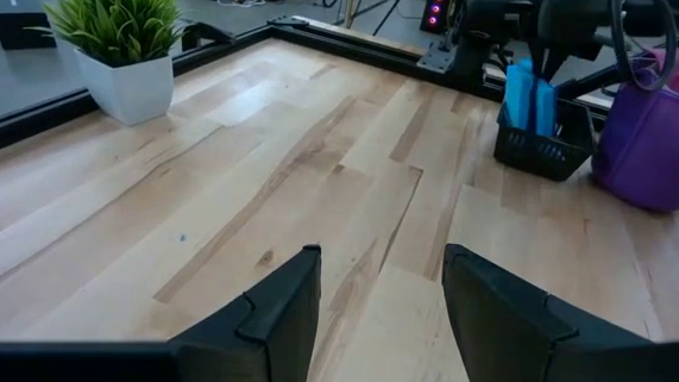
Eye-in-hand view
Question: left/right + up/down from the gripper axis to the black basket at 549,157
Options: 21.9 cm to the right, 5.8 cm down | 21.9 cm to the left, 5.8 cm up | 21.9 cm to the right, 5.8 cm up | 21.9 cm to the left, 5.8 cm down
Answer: 21.9 cm to the right, 5.8 cm down

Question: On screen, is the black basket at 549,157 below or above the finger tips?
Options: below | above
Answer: above

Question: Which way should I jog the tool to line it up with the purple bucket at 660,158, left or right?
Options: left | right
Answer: right

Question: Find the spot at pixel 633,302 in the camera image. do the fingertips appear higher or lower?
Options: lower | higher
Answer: higher

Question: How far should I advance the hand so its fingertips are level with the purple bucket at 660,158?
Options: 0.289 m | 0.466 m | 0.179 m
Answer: 0.289 m

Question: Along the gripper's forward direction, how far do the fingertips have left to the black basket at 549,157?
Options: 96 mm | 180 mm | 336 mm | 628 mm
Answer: 336 mm

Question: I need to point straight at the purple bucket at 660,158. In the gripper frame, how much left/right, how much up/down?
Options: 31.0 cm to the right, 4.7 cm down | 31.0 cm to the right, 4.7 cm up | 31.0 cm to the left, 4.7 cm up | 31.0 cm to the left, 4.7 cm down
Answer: 31.0 cm to the right, 4.7 cm down

